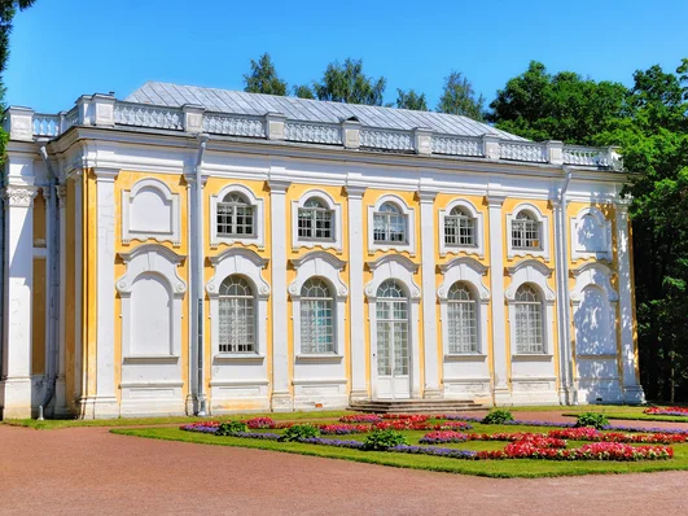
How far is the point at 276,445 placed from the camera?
18.1 meters

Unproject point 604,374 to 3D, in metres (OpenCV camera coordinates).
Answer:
(9.12, 4.06, 35.76)

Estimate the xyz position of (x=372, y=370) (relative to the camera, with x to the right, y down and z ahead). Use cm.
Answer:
(91, 356, 3230)

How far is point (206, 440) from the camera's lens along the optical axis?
19660 millimetres

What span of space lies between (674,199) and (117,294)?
59.6 feet

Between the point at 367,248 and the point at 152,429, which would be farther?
the point at 367,248

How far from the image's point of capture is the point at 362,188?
108 feet

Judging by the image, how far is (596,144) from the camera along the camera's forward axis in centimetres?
4146

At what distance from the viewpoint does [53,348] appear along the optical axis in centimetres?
3012

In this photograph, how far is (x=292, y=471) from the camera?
1415cm

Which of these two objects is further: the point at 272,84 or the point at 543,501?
the point at 272,84

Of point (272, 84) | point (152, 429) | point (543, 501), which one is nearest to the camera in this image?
point (543, 501)

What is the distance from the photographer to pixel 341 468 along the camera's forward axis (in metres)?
14.4

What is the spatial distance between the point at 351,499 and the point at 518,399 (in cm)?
2356

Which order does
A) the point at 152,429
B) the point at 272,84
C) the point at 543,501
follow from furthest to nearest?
the point at 272,84, the point at 152,429, the point at 543,501

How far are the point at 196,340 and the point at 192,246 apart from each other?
276 cm

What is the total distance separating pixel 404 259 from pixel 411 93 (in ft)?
71.8

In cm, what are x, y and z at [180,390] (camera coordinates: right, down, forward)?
(-473, 385, 2934)

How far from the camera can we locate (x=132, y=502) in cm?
1144

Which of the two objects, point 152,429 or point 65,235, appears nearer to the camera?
point 152,429

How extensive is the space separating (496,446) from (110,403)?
1423 centimetres

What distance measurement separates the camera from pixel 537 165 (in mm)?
35465

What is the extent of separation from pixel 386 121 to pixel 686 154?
10.5 meters
